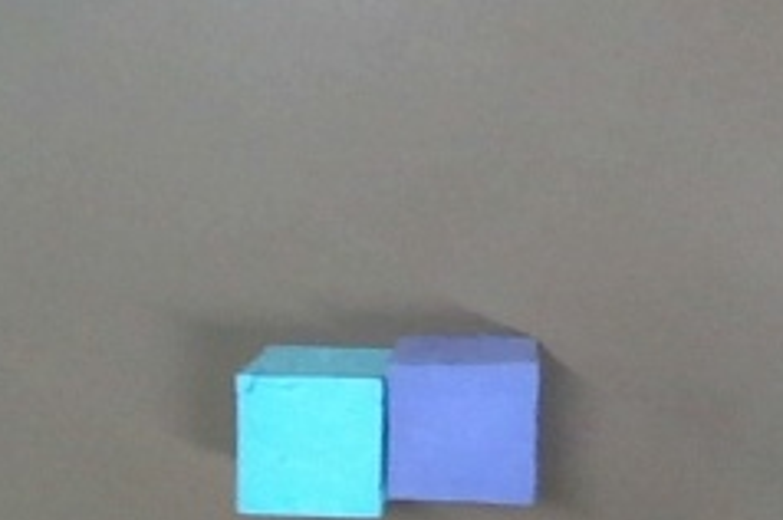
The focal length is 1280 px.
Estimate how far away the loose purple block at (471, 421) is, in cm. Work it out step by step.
Real size ≈ 6.3 cm
Endpoints: (386, 421), (541, 421)
Size in the image = 541 − 386 = 155 px
Depth = focal length × real size / size in the image = 1280 × 6.3 / 155 = 52.0 cm
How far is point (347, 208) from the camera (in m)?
0.570
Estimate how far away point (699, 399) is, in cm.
58.3
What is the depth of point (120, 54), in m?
0.560
